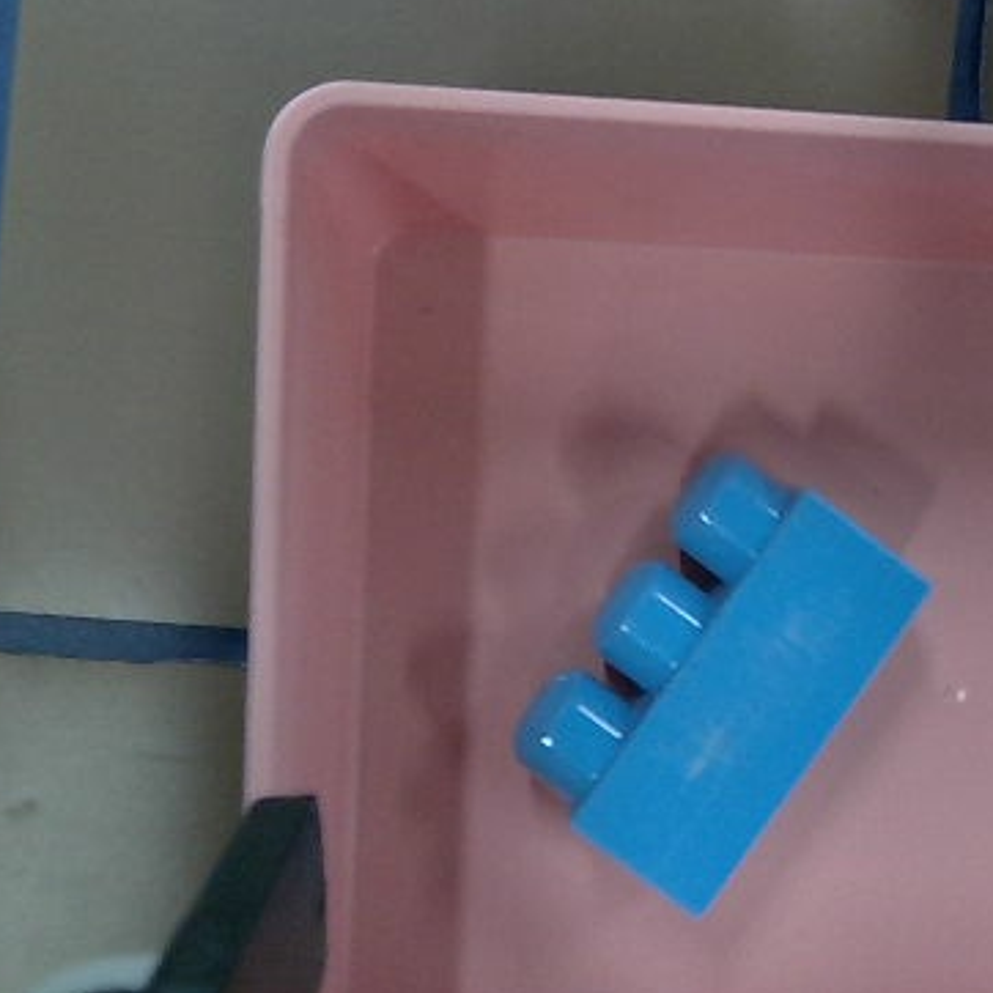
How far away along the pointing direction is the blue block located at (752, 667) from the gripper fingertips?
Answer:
0.130 m.
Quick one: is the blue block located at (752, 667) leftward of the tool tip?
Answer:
No.
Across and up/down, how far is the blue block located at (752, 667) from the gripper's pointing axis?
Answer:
Right by 0.017 m, down by 0.029 m.
